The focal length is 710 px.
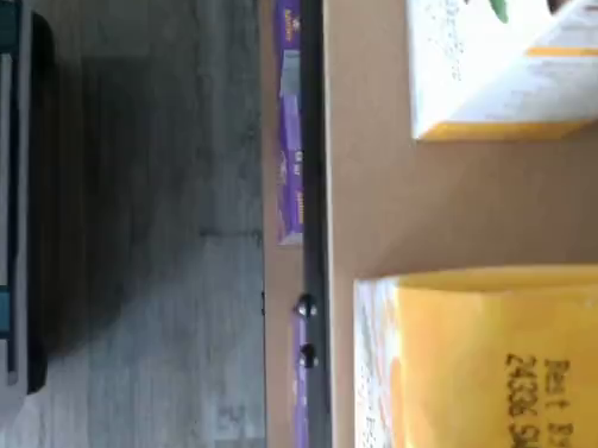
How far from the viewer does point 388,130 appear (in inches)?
9.67

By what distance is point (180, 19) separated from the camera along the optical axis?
3.247 feet

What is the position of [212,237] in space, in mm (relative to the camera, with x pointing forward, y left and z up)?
(964, 116, -17)

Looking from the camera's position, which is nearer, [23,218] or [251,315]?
[23,218]

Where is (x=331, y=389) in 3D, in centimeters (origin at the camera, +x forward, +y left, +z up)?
(24.4, -1.1, -5.6)

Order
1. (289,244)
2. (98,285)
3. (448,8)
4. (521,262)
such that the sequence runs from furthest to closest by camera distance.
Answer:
1. (98,285)
2. (289,244)
3. (521,262)
4. (448,8)

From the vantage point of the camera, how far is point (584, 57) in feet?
0.51

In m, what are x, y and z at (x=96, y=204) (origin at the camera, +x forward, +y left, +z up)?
(0.955, 0.265, 0.025)

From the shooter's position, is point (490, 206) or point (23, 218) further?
point (23, 218)

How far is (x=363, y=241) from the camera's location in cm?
24.2

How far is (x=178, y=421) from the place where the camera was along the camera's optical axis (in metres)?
0.94

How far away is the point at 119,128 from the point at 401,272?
0.79 metres

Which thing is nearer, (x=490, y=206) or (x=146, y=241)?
(x=490, y=206)

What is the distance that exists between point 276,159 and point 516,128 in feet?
2.04

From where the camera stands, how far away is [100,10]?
3.220 ft

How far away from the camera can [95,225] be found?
95.2 cm

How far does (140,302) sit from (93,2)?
1.340 ft

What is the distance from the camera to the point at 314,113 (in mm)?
276

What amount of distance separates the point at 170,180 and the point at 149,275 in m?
0.13

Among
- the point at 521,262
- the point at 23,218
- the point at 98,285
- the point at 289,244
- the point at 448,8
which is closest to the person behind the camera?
the point at 448,8

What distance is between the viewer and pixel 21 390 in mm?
687

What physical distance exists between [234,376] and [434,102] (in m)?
0.78

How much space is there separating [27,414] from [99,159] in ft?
1.10
